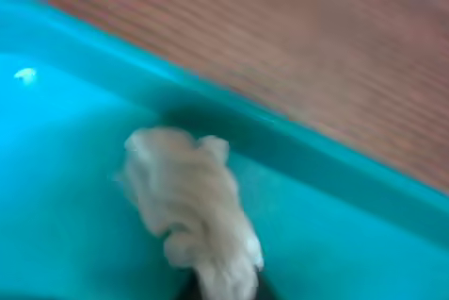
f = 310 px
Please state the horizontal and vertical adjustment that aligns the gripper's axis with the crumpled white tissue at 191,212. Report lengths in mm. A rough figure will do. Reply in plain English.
Needs 11 mm to the left and 17 mm up to point at the crumpled white tissue at 191,212.
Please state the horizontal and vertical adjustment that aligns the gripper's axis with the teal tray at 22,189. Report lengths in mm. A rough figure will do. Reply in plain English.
Needs 75 mm to the left and 18 mm up to point at the teal tray at 22,189.
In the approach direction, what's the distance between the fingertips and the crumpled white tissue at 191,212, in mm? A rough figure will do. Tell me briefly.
Close to 12 mm.
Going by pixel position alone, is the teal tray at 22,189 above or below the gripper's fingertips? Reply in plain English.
The teal tray at 22,189 appears above the gripper's fingertips in the camera image.
